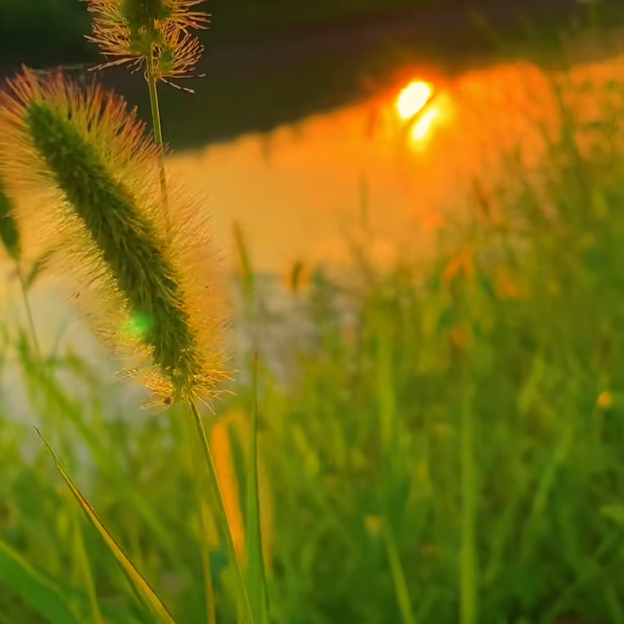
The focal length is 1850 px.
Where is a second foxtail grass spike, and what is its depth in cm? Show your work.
Location: (116, 231)
Edge pixels: (26, 74), (209, 397)
Size in pixels = √((209 − 26)² + (397 − 74)²) = 371 px
Actual size ≈ 5.5 cm
Distance from the camera = focal length × actual size / size in pixels = 1850 × 5.5 / 371 = 27.4 cm
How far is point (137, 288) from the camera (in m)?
0.272
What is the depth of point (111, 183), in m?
0.270
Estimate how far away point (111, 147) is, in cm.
27.5
